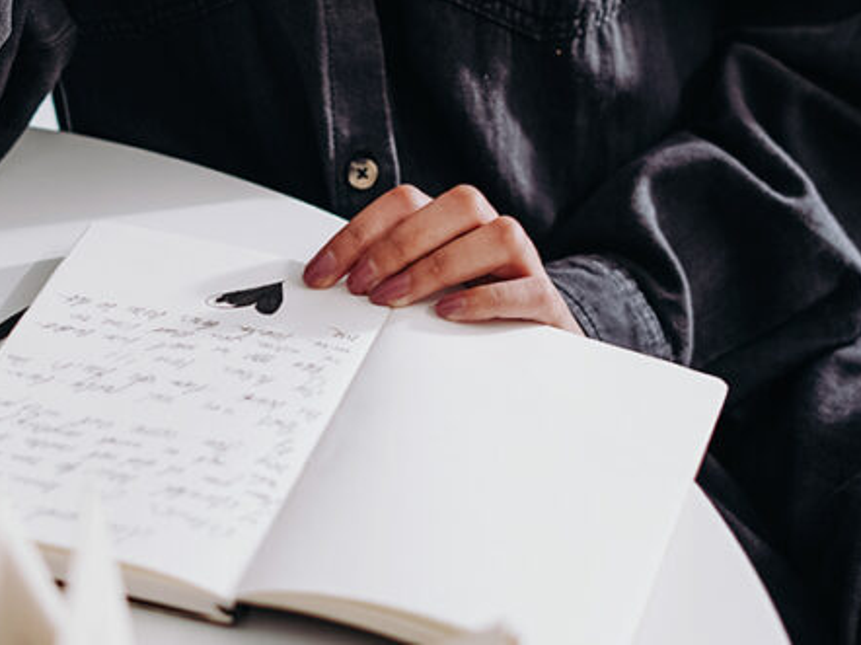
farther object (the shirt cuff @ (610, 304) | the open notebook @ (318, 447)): the shirt cuff
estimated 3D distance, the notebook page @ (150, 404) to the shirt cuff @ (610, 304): 26 cm
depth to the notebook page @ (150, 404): 90 cm
